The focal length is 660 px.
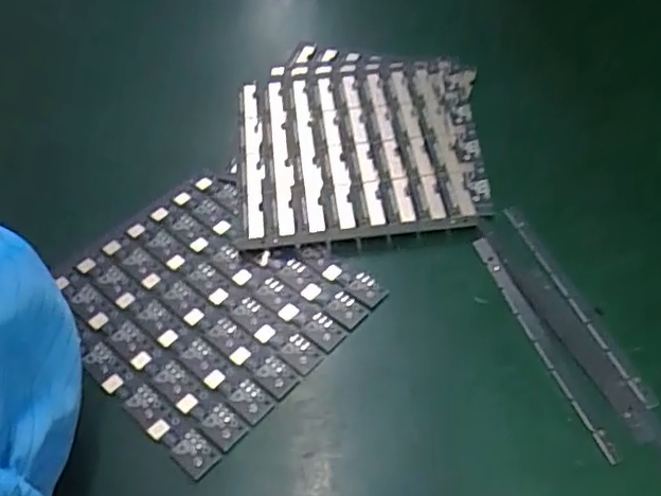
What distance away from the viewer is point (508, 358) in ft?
0.763

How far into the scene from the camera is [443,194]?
0.897 feet

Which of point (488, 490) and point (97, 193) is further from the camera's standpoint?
point (97, 193)

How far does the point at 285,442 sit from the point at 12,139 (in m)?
0.224

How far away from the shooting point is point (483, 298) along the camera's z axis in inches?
9.79

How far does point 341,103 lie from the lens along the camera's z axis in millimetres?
315

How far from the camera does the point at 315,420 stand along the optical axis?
0.718 feet

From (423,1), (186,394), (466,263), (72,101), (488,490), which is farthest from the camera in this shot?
(423,1)

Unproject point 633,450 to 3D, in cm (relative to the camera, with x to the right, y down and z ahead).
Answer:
(9.6, 6.4, 21.0)

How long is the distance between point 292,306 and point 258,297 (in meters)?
0.014

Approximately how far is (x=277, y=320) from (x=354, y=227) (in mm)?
49

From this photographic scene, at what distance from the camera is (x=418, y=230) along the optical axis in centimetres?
26.5

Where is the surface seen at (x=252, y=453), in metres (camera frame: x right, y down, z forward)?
(-0.025, 0.066, 0.212)

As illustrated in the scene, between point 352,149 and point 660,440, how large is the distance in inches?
6.44

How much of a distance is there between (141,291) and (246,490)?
89 millimetres

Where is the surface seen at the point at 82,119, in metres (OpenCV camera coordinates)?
(-0.115, -0.059, 0.306)

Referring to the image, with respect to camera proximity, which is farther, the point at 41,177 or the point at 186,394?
the point at 41,177

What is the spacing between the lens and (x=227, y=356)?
0.774ft

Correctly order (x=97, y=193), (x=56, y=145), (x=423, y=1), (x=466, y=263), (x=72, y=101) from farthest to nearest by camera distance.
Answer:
(x=423, y=1) > (x=97, y=193) > (x=56, y=145) > (x=72, y=101) > (x=466, y=263)

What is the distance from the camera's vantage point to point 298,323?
243mm

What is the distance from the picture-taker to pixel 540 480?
20.5cm

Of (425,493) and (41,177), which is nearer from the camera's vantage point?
(425,493)

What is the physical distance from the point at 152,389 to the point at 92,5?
0.416 feet
